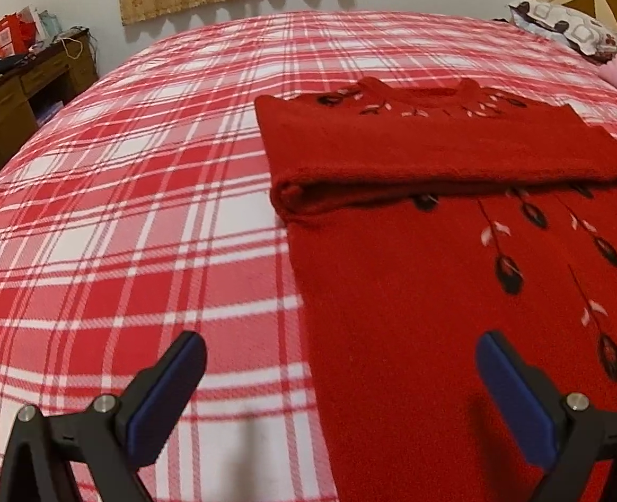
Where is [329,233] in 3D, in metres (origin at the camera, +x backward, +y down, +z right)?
(-0.194, -0.010, 0.012)

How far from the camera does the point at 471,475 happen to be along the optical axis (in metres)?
0.100

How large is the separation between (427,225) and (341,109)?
19.0 cm

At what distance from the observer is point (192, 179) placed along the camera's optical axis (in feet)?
0.873

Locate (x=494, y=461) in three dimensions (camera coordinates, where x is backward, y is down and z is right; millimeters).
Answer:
(-101, 93, 77)

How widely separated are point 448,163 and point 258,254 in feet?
0.483

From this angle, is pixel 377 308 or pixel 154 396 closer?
pixel 154 396

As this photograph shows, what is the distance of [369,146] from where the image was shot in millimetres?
232

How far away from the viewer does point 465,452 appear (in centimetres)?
10.8

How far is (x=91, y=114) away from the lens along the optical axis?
431mm

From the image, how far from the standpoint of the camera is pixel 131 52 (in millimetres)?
1670

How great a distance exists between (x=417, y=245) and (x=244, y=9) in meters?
2.107

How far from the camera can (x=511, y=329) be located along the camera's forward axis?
5.50 inches

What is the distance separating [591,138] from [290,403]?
0.385m

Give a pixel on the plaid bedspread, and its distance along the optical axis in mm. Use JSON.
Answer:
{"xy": [137, 207], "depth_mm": 249}

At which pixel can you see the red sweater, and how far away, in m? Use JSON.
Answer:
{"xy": [455, 282], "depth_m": 0.163}

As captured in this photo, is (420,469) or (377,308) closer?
(420,469)

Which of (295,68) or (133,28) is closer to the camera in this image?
(295,68)

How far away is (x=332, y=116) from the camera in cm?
28.8
